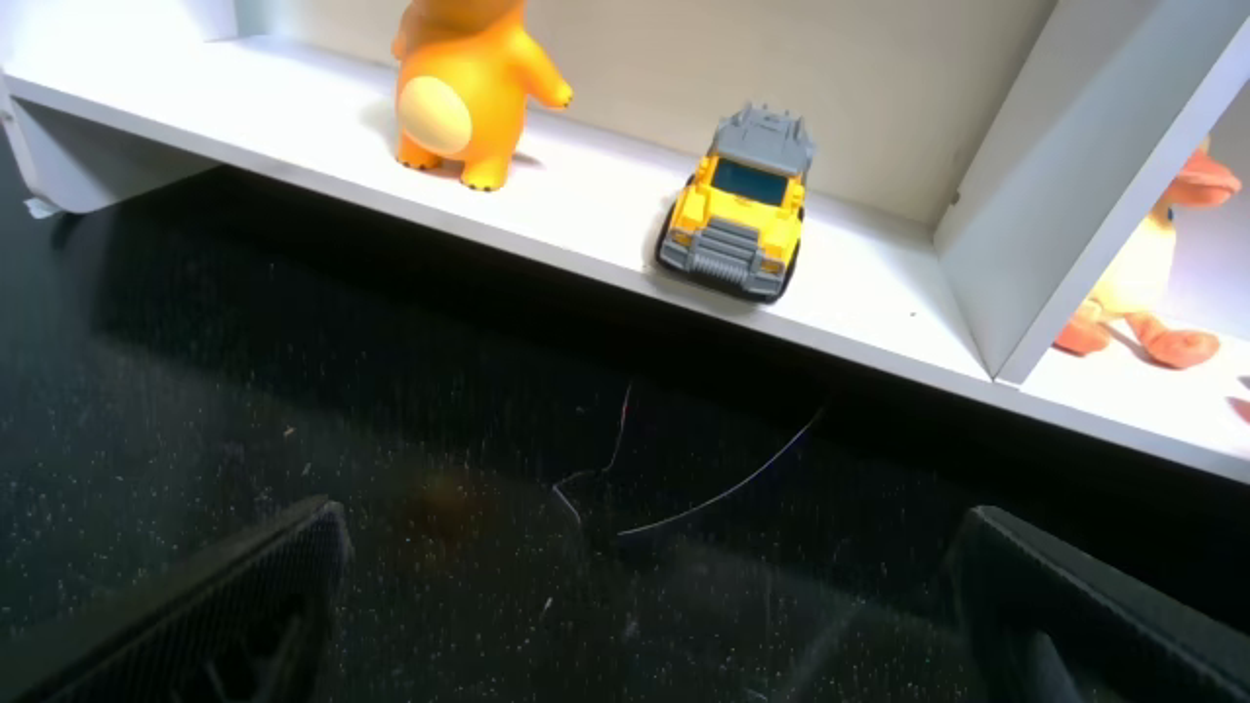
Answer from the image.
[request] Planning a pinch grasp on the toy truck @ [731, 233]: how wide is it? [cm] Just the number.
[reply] 5.1
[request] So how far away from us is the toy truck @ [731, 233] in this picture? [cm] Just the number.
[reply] 26.7
